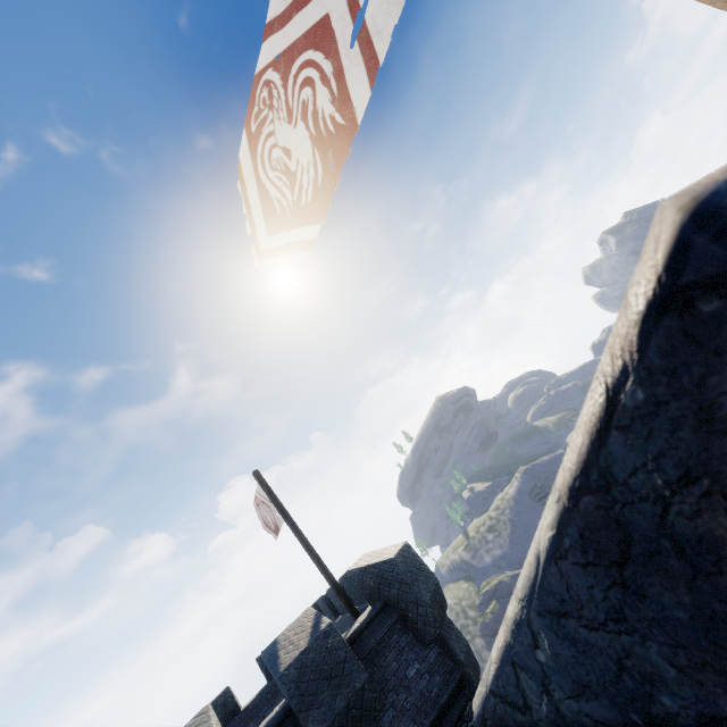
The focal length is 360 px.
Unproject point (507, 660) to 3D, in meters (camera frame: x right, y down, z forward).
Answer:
(0.28, 0.57, 0.70)

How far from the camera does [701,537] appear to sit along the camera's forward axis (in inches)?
13.6

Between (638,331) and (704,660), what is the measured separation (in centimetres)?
38

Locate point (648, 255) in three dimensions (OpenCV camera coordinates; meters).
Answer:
(0.25, -0.09, 0.32)

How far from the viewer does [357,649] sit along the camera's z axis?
25.7ft

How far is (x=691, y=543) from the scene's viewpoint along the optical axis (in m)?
0.35

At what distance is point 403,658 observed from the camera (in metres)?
7.93

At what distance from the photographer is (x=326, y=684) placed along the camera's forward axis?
22.8ft

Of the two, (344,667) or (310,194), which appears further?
(344,667)

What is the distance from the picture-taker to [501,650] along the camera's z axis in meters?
0.73

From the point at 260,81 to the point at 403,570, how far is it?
30.5 ft

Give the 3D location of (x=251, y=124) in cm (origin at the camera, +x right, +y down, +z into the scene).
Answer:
(-109, -233, 354)

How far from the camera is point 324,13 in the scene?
8.92 ft

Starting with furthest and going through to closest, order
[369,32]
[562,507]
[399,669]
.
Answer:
1. [399,669]
2. [369,32]
3. [562,507]

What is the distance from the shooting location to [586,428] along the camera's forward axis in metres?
0.42

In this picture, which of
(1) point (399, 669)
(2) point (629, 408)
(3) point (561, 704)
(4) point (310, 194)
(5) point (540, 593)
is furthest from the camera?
(1) point (399, 669)

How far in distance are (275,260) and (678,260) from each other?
3843 millimetres

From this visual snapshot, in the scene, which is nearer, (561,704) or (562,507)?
(562,507)

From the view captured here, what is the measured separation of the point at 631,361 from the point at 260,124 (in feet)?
13.3

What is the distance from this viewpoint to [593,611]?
48 cm

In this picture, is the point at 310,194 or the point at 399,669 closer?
the point at 310,194

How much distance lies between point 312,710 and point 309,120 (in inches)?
362

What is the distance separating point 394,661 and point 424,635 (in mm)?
825
